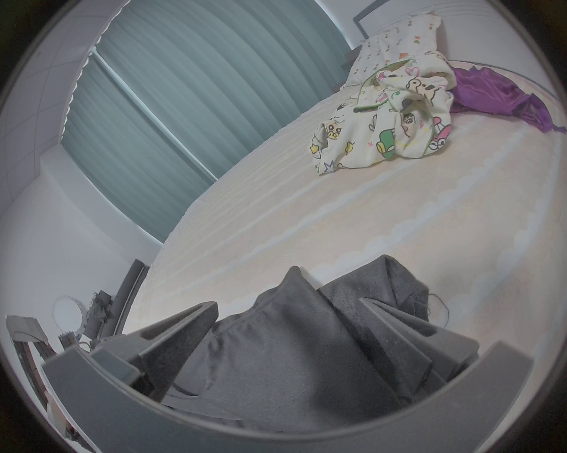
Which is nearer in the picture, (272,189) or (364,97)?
(364,97)

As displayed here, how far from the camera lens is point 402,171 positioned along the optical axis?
148 mm

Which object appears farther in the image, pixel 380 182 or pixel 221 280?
pixel 221 280

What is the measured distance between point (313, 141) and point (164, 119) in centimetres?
165.1

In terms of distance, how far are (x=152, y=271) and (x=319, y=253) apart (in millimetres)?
993

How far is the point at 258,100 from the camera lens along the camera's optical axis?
1.078 metres

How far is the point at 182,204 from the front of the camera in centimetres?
168.5

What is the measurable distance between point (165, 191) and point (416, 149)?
83.28 inches

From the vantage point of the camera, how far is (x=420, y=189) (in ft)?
0.401

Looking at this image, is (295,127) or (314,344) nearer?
(314,344)

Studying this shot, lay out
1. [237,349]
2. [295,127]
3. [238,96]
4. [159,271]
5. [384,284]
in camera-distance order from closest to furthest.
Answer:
[384,284], [237,349], [159,271], [295,127], [238,96]

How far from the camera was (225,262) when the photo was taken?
259 mm

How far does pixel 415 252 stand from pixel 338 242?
0.234 feet

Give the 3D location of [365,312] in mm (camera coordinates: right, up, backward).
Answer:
(48, -51, -77)

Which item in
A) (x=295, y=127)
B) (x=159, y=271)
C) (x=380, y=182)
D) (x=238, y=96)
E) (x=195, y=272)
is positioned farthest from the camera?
(x=238, y=96)

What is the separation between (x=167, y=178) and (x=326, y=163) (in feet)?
6.164

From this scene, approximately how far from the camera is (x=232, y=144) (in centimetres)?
131.6

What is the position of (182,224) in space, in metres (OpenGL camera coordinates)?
(-0.692, 0.016, -0.936)

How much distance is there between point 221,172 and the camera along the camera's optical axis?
148.7cm

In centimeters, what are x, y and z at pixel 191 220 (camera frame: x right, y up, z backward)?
(-50.4, 3.4, -76.9)

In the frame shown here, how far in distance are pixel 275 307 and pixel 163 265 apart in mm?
731

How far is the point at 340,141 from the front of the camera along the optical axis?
0.204 metres

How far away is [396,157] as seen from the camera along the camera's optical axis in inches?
6.67
